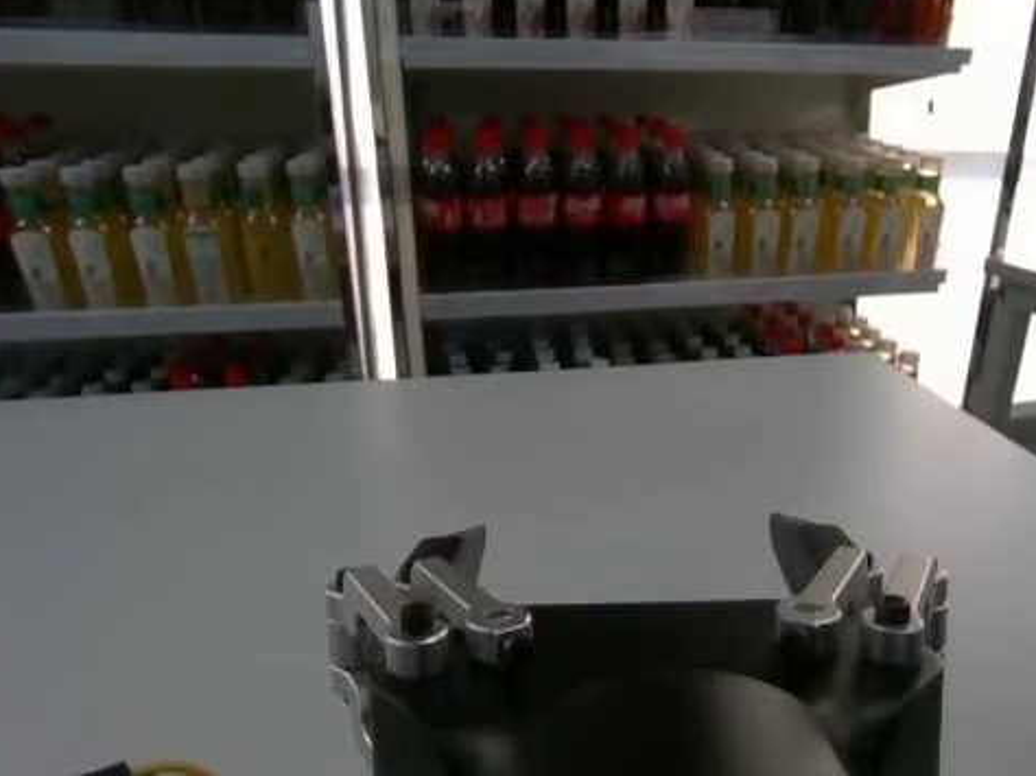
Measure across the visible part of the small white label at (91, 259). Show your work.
Physical size ~ 10.8 cm
Edges: (82, 230), (106, 307)
Size in the image = sqrt((106 - 82)**2 + (307 - 230)**2) = 81 px
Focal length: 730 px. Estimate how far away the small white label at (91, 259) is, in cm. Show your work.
Depth = focal length * physical size / size in the image = 730 * 10.8 / 81 = 97.3 cm
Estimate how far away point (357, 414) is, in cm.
53.1
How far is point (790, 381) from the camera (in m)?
0.60
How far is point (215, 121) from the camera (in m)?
1.28
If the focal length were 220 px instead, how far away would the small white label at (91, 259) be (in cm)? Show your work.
Depth = focal length * physical size / size in the image = 220 * 10.8 / 81 = 29.3 cm
